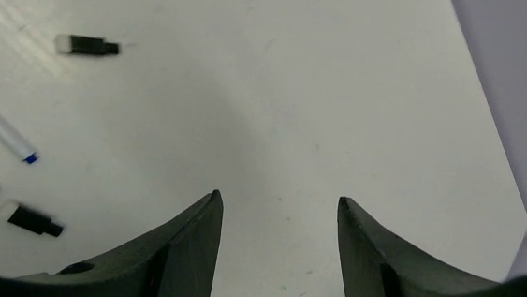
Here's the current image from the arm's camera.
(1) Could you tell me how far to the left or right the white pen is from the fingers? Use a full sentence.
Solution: The side-to-side move that centers the gripper on the white pen is 0.185 m left.
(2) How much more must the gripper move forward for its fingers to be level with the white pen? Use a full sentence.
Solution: The gripper's remaining advance to be level with the white pen is 0.084 m.
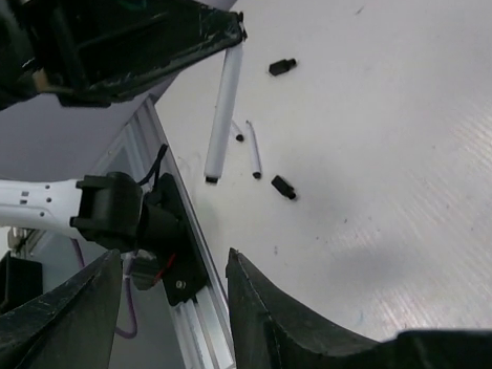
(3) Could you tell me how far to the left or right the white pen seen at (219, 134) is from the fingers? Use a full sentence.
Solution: The side-to-side move that centers the gripper on the white pen seen at (219, 134) is 0.022 m right.
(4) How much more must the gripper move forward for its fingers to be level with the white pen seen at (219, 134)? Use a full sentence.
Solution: The gripper's remaining advance to be level with the white pen seen at (219, 134) is 0.095 m.
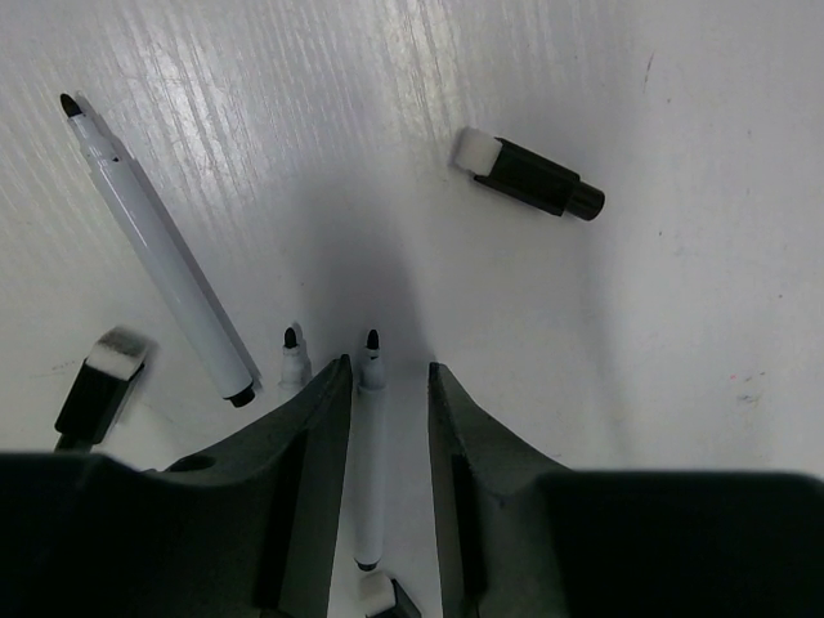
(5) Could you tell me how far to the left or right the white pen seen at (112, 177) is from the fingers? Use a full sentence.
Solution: The side-to-side move that centers the gripper on the white pen seen at (112, 177) is 0.065 m left.
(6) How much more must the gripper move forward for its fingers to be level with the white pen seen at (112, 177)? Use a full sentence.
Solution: The gripper's remaining advance to be level with the white pen seen at (112, 177) is 0.018 m.
